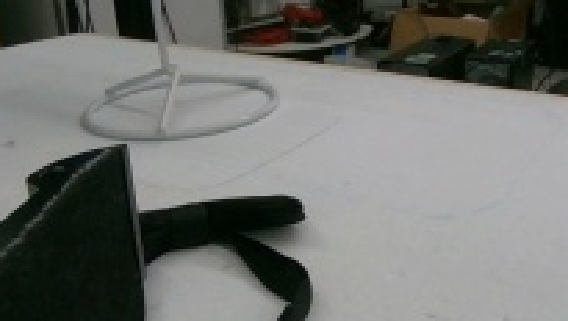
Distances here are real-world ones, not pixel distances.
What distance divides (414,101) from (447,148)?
0.09 metres

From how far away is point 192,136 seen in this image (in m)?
0.39

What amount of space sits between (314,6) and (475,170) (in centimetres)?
296.2

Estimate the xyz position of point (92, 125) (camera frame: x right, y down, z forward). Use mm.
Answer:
(-125, -23, 418)

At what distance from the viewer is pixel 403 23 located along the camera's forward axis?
2.65 meters

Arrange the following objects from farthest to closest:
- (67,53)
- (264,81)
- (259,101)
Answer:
1. (67,53)
2. (264,81)
3. (259,101)

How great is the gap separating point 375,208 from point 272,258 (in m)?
0.07

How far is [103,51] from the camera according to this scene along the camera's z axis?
0.66 m

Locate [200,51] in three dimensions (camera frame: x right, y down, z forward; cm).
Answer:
(-8.2, -11.2, 62.5)

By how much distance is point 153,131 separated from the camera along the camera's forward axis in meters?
0.40

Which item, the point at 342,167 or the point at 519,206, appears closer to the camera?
the point at 519,206

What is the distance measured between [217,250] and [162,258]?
0.02m

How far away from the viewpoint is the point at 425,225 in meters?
0.27

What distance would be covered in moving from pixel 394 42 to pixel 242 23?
2.502ft

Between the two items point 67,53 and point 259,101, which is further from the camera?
point 67,53

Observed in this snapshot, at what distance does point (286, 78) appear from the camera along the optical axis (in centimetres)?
50.8

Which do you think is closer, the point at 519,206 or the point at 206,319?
the point at 206,319

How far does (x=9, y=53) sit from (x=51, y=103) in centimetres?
23.0

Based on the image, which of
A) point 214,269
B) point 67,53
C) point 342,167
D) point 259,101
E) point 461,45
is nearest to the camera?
point 214,269

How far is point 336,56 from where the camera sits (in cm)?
291.2

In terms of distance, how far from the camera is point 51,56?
64.1 centimetres

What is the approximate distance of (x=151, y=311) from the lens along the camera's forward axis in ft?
0.74

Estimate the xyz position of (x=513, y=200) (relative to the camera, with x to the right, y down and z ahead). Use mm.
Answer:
(110, 19, 278)
